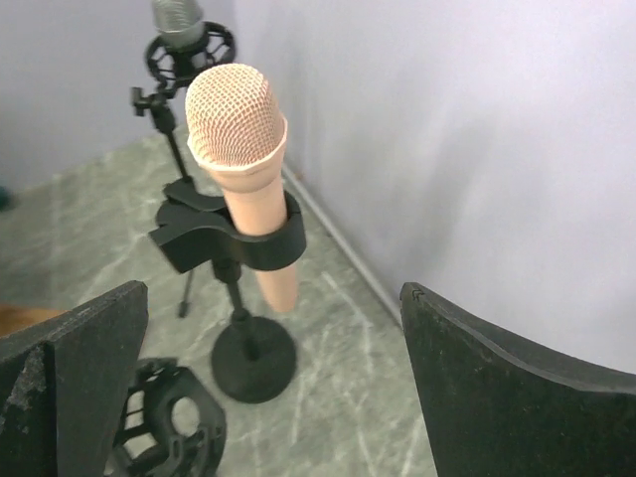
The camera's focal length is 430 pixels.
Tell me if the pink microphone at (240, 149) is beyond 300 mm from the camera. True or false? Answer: false
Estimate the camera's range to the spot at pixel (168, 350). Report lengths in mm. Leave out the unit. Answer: 551
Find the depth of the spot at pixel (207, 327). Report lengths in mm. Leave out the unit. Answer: 570
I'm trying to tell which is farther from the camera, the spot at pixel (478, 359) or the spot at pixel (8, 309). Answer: spot at pixel (8, 309)
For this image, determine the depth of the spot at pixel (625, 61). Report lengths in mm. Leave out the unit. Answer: 249
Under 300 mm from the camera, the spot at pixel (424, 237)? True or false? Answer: false
